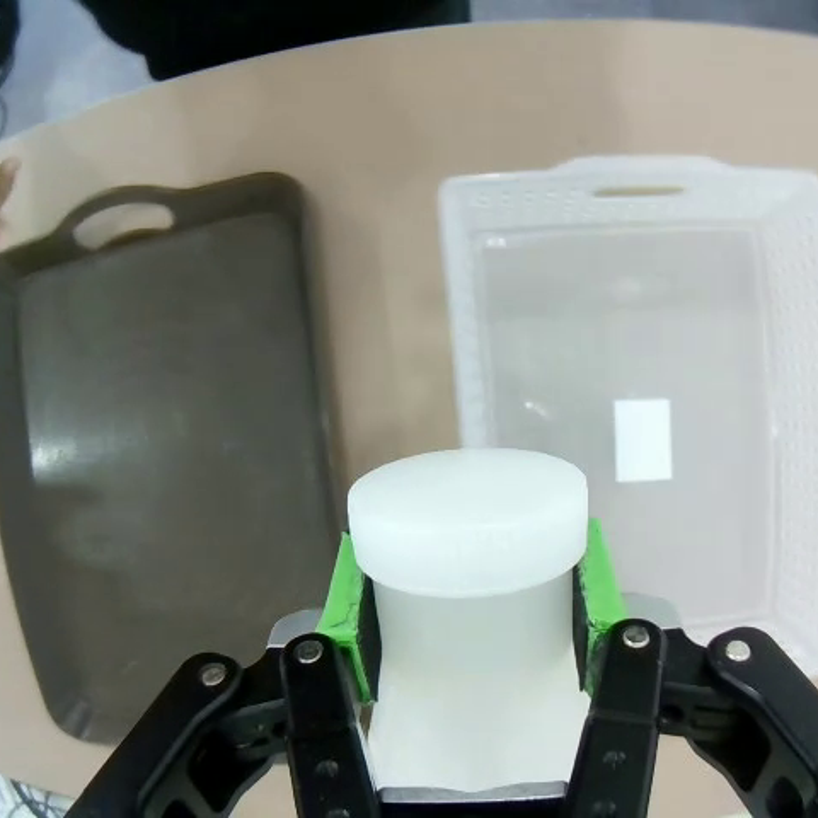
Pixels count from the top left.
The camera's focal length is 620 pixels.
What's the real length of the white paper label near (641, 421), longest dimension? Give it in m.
0.051m.
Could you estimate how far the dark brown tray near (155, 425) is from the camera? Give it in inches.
15.0in or so.
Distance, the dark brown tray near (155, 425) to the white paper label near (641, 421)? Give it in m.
Roughly 0.321m.
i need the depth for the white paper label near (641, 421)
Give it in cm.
37.7cm from the camera.
